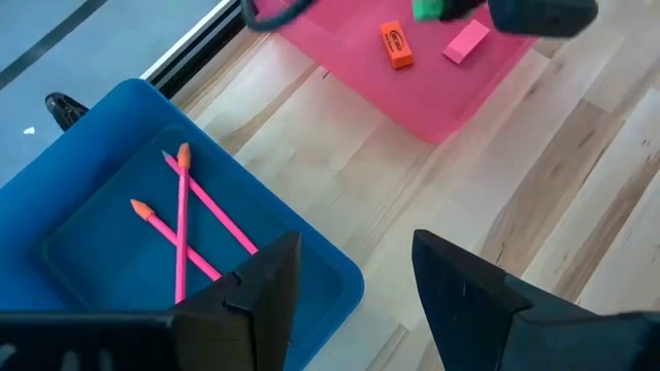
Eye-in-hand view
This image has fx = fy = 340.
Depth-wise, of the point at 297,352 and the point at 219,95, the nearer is the point at 297,352.
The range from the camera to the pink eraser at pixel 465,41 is 33.7 centimeters.
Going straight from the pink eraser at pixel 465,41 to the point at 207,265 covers 32.8 centimeters.
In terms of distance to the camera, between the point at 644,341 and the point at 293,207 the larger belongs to the point at 293,207.
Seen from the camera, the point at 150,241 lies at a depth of 29.9 centimeters.
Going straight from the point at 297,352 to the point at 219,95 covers 25.5 centimeters.
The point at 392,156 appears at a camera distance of 31.7 centimeters.
